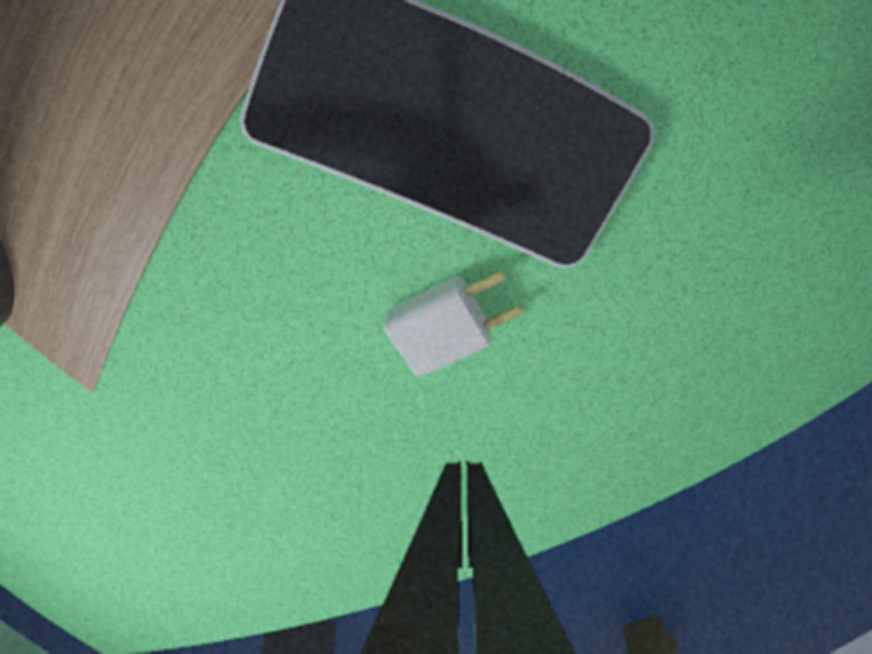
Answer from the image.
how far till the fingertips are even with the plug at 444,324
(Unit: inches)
Around 3.4 in to go.
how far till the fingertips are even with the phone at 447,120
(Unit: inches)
Around 3.8 in to go.
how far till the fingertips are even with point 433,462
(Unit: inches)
Around 4.1 in to go.
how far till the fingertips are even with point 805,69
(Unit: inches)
Around 4.4 in to go.
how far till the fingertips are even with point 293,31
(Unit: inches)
Around 3.8 in to go.
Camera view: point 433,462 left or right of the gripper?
Should be left.
